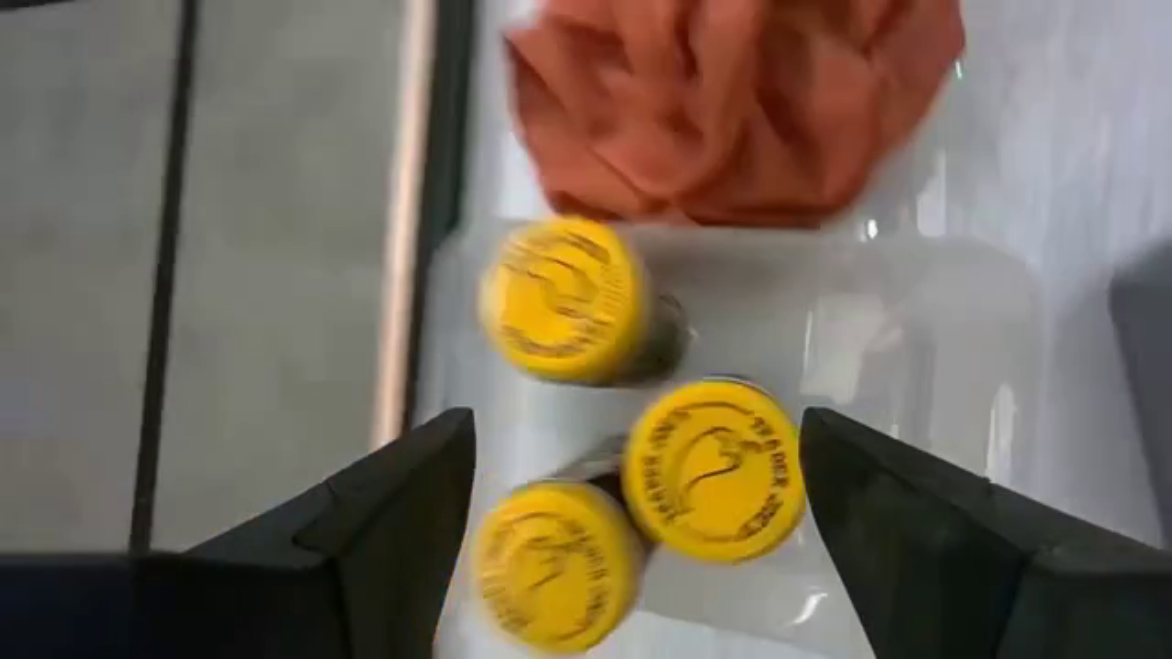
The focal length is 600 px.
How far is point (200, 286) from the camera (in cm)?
150.4
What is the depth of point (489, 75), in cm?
30.4
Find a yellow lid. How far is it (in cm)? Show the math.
Position in the image: (715, 486)
Edges: (713, 379), (713, 559)
Size in pixels = 559 − 379 = 180 px
Actual size ≈ 4.5 cm
Distance from the camera = focal length × actual size ÷ size in pixels = 600 × 4.5 ÷ 180 = 15.0 cm
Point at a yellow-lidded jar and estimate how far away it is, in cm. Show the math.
Position in the image: (579, 321)
Edges: (580, 218), (580, 381)
Size in pixels = 381 − 218 = 163 px
Actual size ≈ 4.6 cm
Distance from the camera = focal length × actual size ÷ size in pixels = 600 × 4.6 ÷ 163 = 16.9 cm
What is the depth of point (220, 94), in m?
1.523
